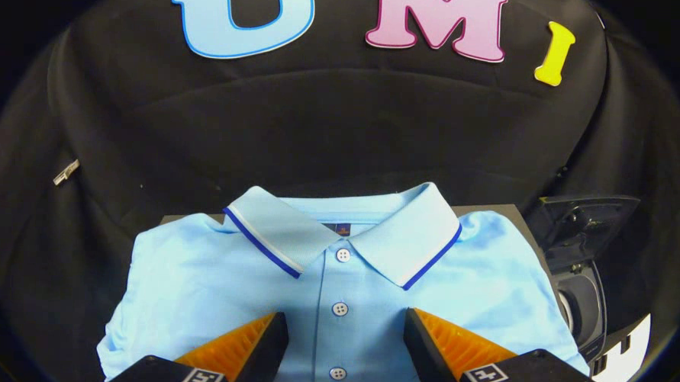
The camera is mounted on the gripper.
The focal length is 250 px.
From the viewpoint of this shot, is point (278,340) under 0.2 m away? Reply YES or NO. YES
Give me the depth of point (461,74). 0.516 m
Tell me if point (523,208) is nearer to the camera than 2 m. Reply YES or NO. YES
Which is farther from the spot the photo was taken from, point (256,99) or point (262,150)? Point (262,150)
